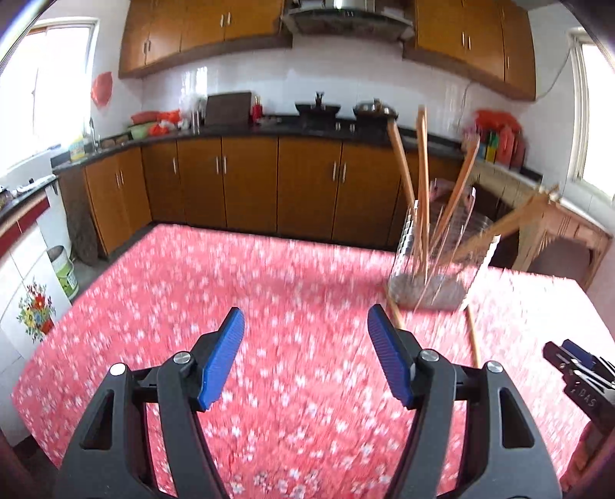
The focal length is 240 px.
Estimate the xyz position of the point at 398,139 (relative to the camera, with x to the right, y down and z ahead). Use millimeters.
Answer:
(85, -103, 192)

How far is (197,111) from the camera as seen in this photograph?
1.690 metres

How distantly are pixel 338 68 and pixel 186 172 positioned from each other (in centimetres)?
141.8

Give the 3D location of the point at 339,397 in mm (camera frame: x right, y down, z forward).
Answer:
(33, 149, 202)

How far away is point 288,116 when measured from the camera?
170.7 centimetres

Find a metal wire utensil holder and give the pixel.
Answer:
(434,265)

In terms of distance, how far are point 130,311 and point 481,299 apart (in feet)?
1.861

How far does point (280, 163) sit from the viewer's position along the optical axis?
4.553ft

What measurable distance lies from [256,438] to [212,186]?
1615 millimetres

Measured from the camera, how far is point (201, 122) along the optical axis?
1.757 meters

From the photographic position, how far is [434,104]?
4.819 feet

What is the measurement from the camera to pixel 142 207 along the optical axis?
5.243ft

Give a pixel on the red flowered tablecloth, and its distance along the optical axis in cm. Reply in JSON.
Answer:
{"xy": [269, 288], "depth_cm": 33.8}

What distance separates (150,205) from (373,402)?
2.122 meters

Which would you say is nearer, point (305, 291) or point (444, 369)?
point (444, 369)

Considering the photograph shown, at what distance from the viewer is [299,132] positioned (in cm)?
128.3

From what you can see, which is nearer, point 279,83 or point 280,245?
point 280,245

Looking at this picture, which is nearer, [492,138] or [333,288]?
[333,288]

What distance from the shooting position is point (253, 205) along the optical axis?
5.144 ft
